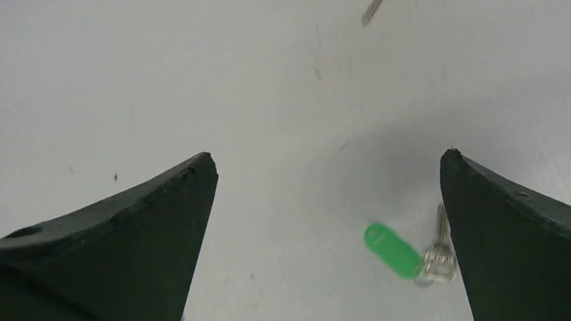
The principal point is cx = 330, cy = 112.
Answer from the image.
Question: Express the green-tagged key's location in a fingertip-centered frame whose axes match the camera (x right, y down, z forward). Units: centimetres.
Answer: (4.7, 8.5, 13.8)

